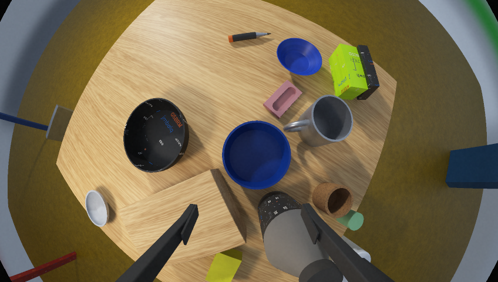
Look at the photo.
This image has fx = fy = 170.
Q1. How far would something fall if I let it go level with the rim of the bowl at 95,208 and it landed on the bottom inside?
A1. roughly 0.022 m

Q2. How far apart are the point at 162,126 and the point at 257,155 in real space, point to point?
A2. roughly 0.198 m

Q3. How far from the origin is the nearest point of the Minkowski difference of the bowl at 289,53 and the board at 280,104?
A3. roughly 0.018 m

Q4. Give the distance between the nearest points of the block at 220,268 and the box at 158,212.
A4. roughly 0.014 m

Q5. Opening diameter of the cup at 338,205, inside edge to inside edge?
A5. roughly 0.047 m

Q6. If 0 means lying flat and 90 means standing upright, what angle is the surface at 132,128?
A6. roughly 81°

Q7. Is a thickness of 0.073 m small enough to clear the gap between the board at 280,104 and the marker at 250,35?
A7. yes

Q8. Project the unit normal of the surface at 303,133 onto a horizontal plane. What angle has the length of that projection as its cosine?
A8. roughly 0°

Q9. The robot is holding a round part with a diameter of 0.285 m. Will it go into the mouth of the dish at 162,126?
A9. no

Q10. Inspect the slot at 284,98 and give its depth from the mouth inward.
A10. roughly 0.008 m

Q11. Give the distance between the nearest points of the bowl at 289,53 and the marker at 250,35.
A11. roughly 0.052 m

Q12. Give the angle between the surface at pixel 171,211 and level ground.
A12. roughly 0°

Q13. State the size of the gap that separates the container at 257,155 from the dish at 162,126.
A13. roughly 0.067 m

